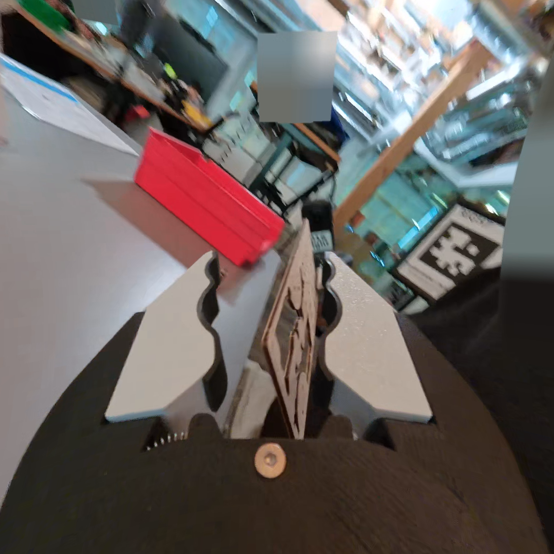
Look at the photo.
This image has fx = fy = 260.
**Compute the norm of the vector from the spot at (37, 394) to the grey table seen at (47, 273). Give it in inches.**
4.5 inches

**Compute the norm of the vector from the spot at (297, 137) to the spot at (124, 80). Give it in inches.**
68.3 inches

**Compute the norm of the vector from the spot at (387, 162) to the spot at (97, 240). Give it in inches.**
118.1 inches

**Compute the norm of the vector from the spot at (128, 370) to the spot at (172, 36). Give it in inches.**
269.5 inches

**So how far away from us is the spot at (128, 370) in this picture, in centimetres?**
7.1 centimetres

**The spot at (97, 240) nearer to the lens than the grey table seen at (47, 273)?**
no

